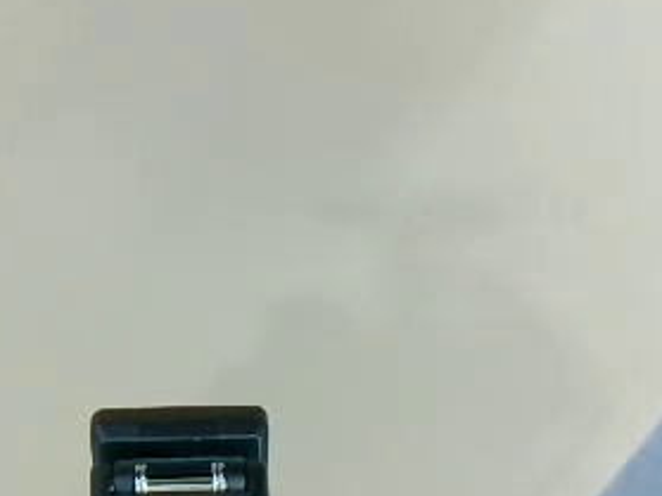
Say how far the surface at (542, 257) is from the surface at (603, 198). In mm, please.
I'd say 46 mm.
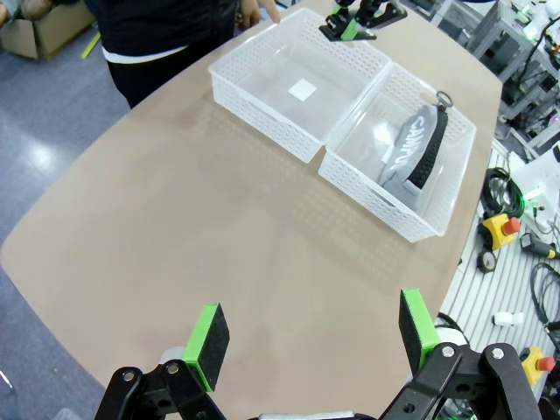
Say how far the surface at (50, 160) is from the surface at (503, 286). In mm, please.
I'd say 1937 mm.
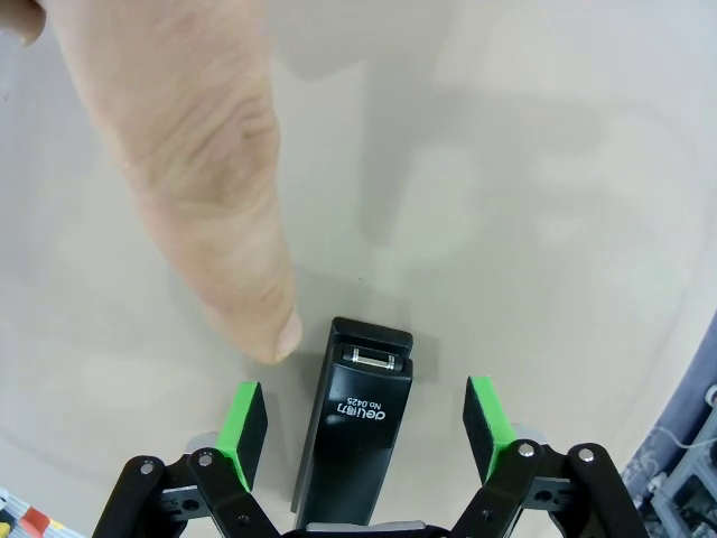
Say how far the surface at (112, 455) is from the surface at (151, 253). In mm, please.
I'd say 138 mm.
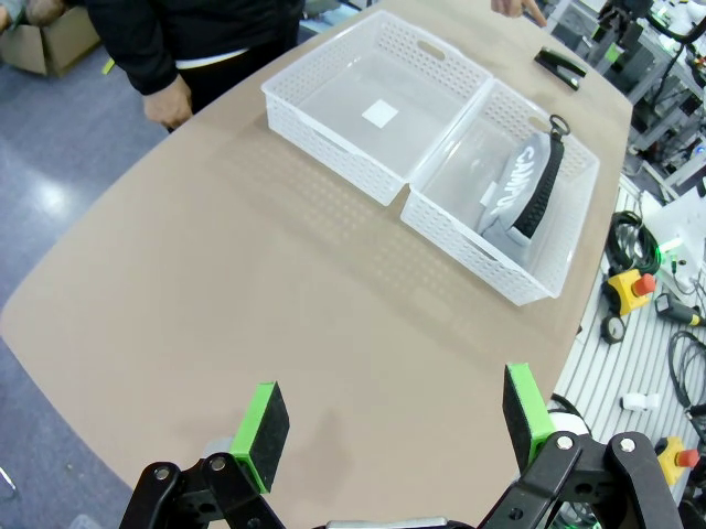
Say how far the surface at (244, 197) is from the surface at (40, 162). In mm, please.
I'd say 1607 mm.
